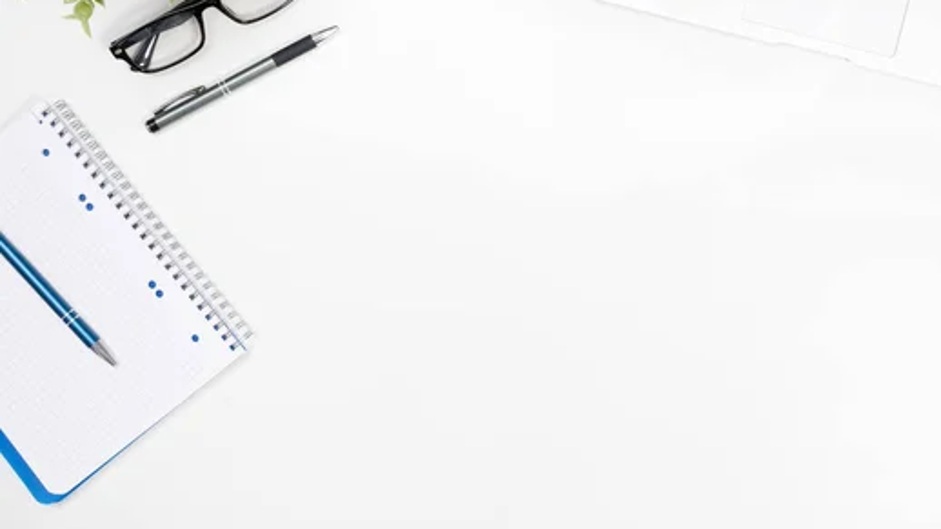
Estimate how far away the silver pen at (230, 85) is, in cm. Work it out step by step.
Edge pixels: (145, 125), (336, 25)
True span across the line of sight ≈ 18.9 cm
Span in pixels = √((336 - 145)² + (125 - 25)²) = 216 px
Focal length ≈ 1070 px
Depth = focal length · true span / span in pixels = 1070 · 18.9 / 216 = 93.6 cm
